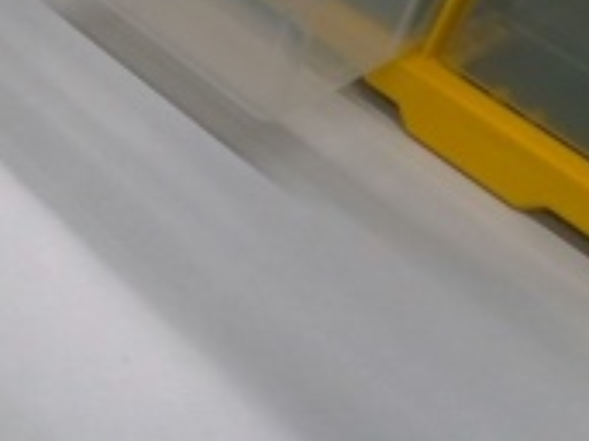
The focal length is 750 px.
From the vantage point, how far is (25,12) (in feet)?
0.879

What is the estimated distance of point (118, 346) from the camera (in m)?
0.178

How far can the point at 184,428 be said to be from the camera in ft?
0.552

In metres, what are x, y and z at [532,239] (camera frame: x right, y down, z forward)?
(0.081, 0.006, 0.265)

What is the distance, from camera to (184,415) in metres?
0.171

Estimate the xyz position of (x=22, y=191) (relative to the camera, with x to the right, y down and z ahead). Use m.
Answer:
(-0.076, -0.008, 0.203)

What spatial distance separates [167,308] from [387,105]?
0.144 meters

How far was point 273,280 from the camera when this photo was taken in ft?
0.690

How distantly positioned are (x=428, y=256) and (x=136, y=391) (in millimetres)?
108

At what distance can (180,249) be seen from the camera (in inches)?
8.16

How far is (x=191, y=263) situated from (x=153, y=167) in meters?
0.039

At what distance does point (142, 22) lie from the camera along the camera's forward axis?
0.239 m

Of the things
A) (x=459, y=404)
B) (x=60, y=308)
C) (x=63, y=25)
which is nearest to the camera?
(x=60, y=308)

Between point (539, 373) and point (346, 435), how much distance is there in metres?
0.068

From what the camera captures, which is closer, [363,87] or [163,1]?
[163,1]

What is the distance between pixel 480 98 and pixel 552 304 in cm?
7.7

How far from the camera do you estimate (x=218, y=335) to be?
0.624ft

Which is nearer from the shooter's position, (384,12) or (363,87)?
(384,12)

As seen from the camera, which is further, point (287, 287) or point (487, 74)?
point (487, 74)

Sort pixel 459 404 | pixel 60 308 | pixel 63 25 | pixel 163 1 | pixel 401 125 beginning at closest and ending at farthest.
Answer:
pixel 60 308 → pixel 459 404 → pixel 163 1 → pixel 63 25 → pixel 401 125

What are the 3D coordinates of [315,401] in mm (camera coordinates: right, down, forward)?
(5, 44, 186)

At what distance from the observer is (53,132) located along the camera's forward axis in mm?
225

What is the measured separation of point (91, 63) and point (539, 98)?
156 millimetres
